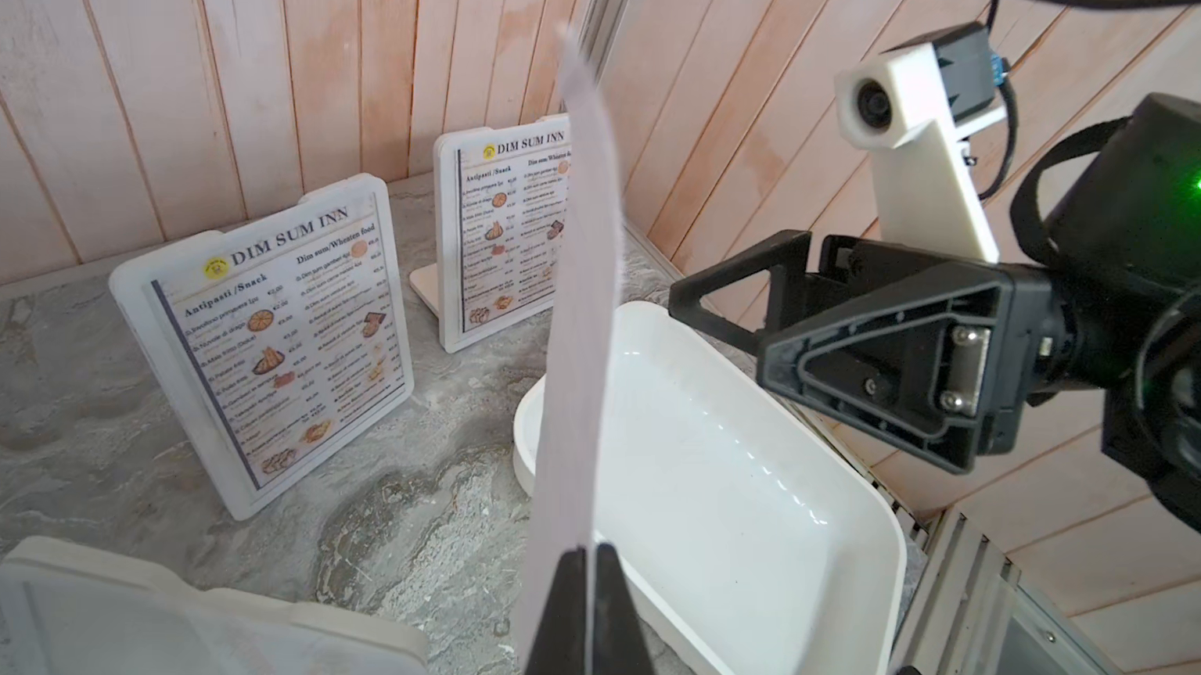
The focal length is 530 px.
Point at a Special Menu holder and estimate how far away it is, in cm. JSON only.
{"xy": [484, 285], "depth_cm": 52.8}
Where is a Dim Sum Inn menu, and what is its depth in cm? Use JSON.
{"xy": [265, 310], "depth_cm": 34.6}
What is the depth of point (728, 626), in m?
0.464
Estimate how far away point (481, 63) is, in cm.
67.1
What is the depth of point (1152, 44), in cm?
42.0
